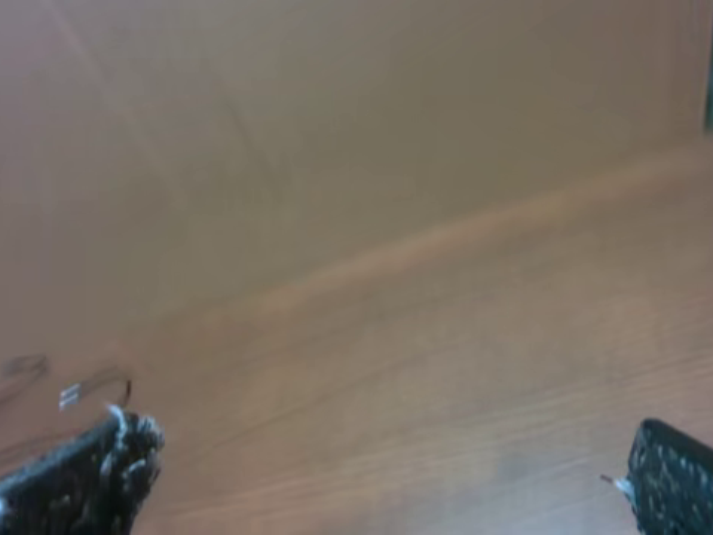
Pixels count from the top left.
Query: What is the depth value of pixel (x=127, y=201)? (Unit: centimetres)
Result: 75.2 centimetres
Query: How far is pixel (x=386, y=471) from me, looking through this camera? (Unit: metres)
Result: 0.495 metres
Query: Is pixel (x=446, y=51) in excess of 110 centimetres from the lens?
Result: no
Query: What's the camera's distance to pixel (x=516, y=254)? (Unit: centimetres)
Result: 66.4 centimetres
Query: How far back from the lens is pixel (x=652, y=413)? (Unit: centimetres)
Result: 42.9 centimetres
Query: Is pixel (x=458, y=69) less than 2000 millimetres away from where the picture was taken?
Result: yes
